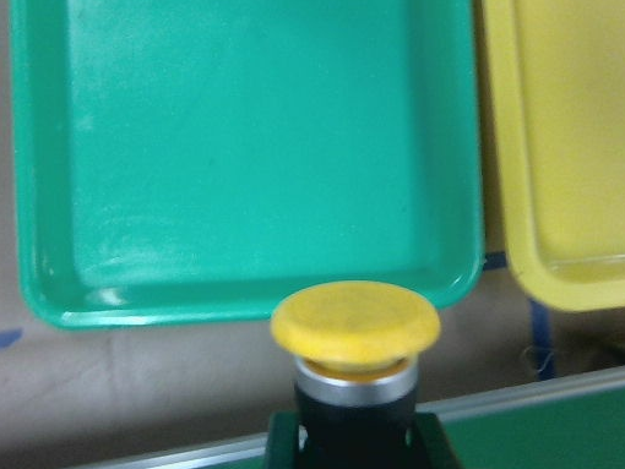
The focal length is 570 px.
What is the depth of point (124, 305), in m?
0.313
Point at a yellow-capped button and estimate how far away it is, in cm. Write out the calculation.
Position in the image: (351, 326)
Opposite edges: (272, 332), (439, 320)
Apparent size = sqrt((439 - 272)**2 + (332 - 320)**2) = 167 px
True size ~ 4.0 cm
Depth = focal length * true size / apparent size = 570 * 4.0 / 167 = 13.7 cm
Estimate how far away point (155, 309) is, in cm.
30.7
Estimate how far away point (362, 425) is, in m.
0.129
